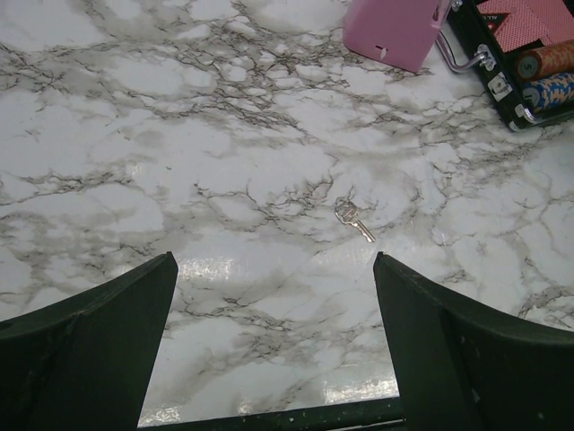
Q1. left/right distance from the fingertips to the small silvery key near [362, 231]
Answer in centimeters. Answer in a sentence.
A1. The horizontal offset in the image from the tool tip to the small silvery key near [362, 231] is 8.6 cm to the right.

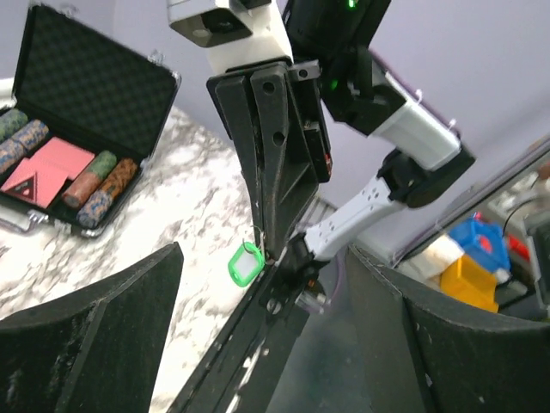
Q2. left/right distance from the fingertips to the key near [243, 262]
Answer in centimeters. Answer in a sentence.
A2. The horizontal offset in the image from the tool tip to the key near [243, 262] is 1.7 cm to the left.

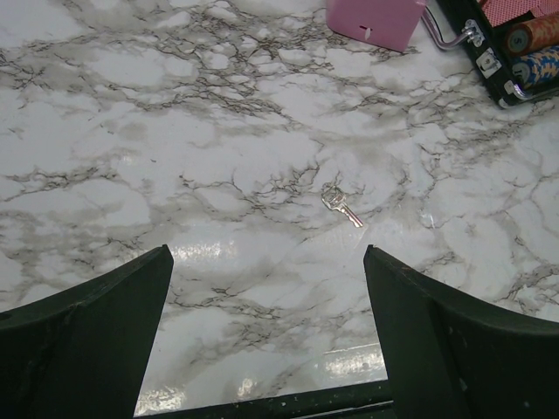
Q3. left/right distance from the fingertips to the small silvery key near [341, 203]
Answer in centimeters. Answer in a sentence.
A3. The horizontal offset in the image from the tool tip to the small silvery key near [341, 203] is 7.1 cm to the right.

